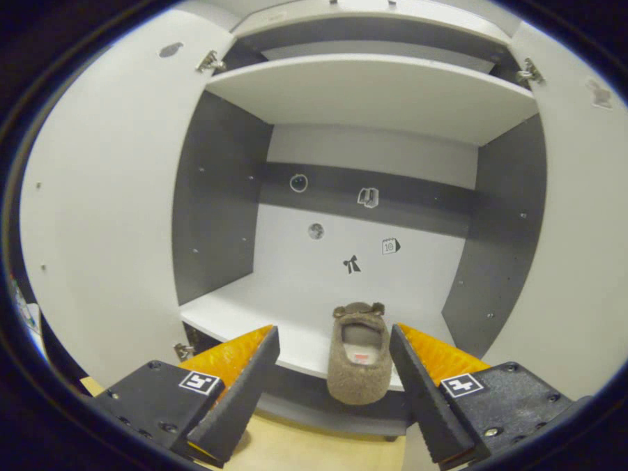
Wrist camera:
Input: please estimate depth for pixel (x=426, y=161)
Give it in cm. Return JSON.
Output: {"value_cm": 40.9}
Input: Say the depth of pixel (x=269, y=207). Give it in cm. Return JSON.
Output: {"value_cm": 54.2}
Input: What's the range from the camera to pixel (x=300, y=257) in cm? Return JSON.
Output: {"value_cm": 53.6}
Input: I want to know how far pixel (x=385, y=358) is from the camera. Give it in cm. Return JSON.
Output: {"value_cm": 18.8}
